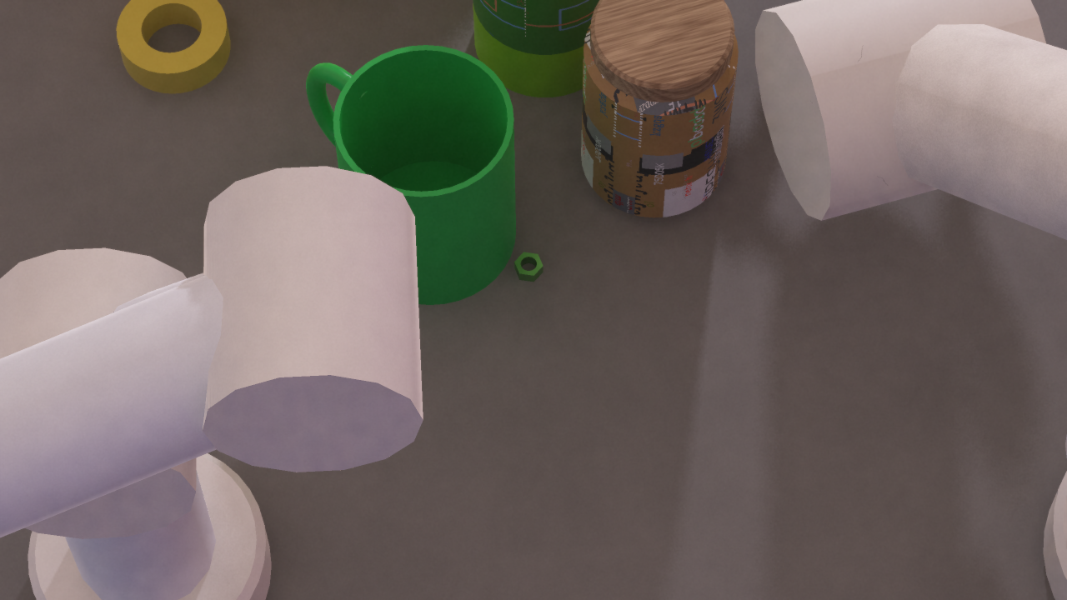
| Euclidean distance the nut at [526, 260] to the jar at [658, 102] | 0.4ft. |
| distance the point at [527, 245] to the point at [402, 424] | 1.1ft. |
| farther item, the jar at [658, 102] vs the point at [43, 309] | The jar at [658, 102]. |
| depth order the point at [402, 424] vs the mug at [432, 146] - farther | The mug at [432, 146]. |
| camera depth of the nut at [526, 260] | 4.2ft. |
